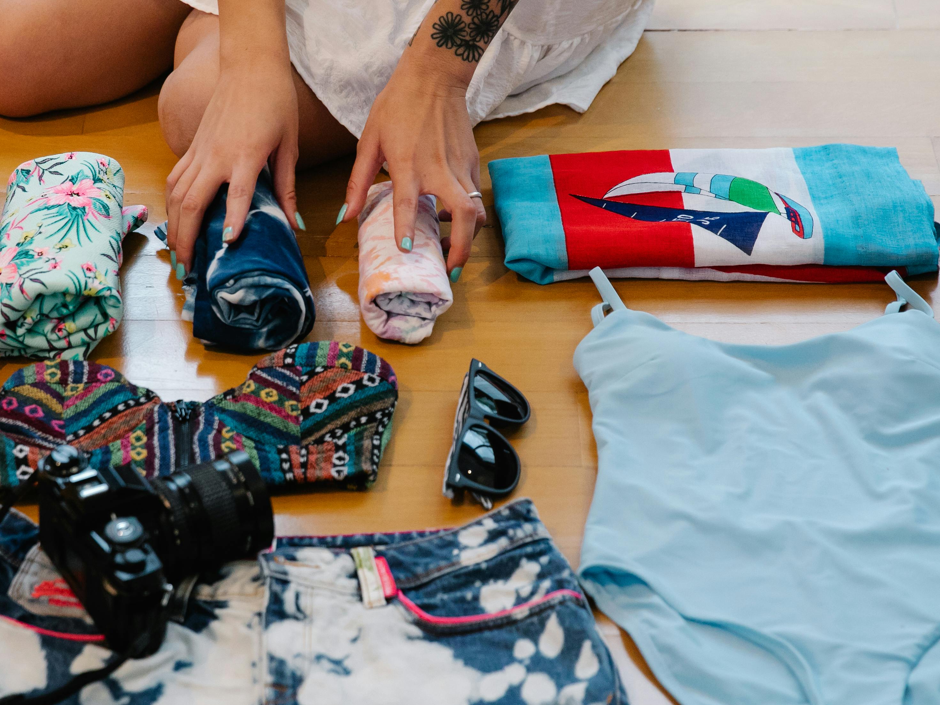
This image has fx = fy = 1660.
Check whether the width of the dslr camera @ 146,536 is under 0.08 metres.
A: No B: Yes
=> A
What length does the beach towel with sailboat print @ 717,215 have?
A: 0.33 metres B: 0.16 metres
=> A
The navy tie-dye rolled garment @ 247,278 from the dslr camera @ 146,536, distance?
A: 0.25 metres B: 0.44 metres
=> A
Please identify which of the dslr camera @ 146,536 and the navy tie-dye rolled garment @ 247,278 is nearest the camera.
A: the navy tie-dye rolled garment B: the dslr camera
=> B
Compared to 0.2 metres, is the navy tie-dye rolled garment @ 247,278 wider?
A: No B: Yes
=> A
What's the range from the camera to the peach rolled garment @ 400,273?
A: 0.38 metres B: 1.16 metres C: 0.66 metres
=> B
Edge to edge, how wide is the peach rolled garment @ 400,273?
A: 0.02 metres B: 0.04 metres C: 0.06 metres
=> C
